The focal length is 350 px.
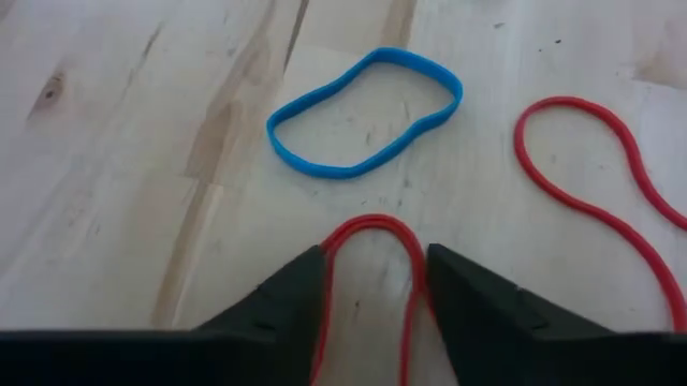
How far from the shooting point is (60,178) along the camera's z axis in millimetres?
120

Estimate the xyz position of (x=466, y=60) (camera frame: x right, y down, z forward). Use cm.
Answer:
(4.7, -5.3, 13.5)

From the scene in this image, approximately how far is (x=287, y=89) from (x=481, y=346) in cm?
10.5

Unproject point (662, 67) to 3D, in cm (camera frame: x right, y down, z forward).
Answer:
(12.3, -5.0, 13.4)

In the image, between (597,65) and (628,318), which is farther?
(597,65)

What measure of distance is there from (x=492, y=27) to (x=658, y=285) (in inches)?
4.30

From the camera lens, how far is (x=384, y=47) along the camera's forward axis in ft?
0.433

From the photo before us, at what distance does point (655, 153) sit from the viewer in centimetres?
12.3

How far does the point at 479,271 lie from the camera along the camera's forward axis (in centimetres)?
8.5

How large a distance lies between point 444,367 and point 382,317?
23 mm

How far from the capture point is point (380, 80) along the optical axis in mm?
132

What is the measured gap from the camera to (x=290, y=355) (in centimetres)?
6.4

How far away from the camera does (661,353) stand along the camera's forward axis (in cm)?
3.7

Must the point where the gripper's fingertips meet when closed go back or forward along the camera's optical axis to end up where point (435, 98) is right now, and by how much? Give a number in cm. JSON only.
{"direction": "forward", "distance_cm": 2.0}

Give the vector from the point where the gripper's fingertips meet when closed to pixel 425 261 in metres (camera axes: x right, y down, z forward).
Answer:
(0.015, 0.001, 0.000)

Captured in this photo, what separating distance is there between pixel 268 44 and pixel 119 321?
0.111 m

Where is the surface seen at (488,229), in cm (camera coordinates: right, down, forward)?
(4.7, 1.1, 11.5)

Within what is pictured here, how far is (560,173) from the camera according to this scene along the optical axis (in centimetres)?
12.1

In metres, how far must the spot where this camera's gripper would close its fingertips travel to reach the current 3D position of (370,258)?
0.003

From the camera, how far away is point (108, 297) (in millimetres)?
108

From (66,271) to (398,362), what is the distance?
0.109m

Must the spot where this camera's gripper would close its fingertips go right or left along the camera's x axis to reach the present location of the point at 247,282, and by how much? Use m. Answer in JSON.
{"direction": "left", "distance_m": 0.041}

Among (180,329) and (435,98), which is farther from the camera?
(435,98)

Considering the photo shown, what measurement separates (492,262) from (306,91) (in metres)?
0.089
